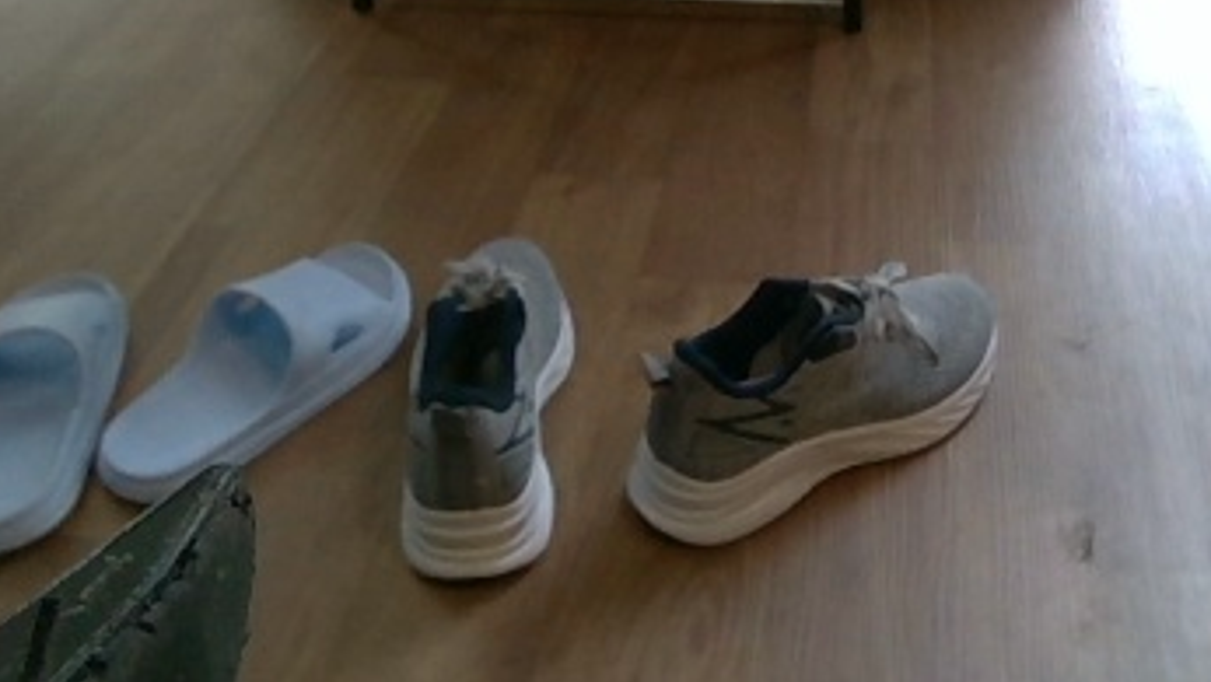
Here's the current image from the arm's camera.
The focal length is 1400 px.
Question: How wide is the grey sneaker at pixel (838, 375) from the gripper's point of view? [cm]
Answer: 11.2 cm

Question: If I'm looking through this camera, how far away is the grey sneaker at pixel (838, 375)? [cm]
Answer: 78.5 cm

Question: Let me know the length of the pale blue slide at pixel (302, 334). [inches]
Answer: 8.7 in

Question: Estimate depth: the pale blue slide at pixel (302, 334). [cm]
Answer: 85.3 cm

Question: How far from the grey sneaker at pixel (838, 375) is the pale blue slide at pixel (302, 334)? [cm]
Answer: 32.9 cm

